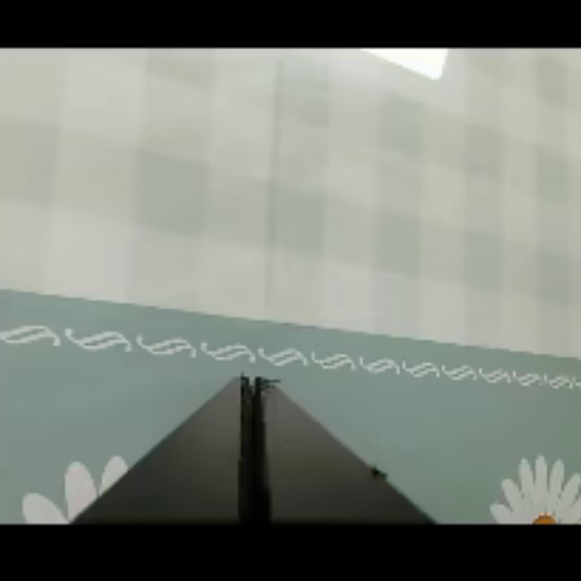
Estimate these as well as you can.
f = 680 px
Based on this photo, what's the distance between pixel (228, 355) and pixel (440, 352) in millimetres?
153
Less than 100 mm between the lens and pixel (24, 256)? Yes or no?
No
Is pixel (440, 352) at a shallower depth than pixel (307, 350)? Yes or no?
No
